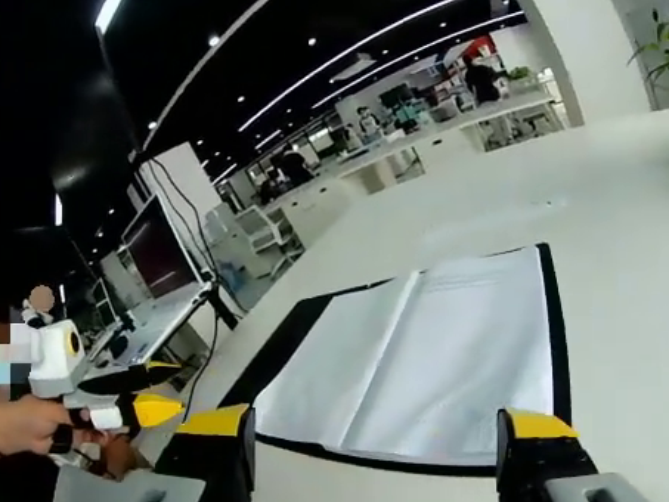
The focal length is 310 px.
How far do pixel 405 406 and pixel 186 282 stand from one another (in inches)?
23.42

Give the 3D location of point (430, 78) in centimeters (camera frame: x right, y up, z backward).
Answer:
(147.2, 285.5, -437.5)

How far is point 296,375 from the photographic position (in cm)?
41.0

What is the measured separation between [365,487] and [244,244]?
3614 millimetres

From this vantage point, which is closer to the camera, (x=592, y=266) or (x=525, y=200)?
(x=592, y=266)

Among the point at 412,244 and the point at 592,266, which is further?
the point at 412,244

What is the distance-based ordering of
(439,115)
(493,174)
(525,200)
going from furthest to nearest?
1. (439,115)
2. (493,174)
3. (525,200)

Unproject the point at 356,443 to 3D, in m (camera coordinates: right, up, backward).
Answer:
(0.017, -0.176, -0.246)

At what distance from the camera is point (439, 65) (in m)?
4.26

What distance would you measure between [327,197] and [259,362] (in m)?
2.35

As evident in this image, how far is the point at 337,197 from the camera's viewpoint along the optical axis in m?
2.76

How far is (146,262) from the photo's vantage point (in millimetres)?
755

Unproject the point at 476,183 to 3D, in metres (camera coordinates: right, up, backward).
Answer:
(0.363, 0.182, -0.740)

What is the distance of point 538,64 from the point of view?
14.724 ft

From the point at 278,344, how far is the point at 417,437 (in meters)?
0.36

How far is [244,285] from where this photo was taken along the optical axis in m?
3.91

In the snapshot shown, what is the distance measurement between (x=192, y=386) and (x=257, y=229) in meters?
2.99

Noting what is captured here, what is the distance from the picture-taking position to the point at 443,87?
4.34m

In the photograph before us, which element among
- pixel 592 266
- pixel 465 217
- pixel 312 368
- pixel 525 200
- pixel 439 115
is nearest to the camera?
pixel 592 266

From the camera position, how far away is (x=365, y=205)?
1.13 meters

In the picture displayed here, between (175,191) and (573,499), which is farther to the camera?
(175,191)

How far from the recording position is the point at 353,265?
0.68 metres

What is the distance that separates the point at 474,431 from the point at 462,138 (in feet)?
7.75
